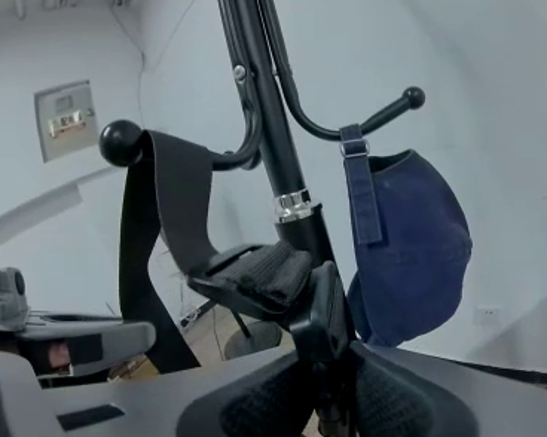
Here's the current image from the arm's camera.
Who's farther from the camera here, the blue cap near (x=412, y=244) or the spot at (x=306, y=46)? The spot at (x=306, y=46)
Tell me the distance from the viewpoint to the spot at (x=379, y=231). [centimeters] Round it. 15 cm
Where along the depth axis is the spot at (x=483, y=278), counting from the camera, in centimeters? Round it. 52 cm
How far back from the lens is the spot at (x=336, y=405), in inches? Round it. 3 in
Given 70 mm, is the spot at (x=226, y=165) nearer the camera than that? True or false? False
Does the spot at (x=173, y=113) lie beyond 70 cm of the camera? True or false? True
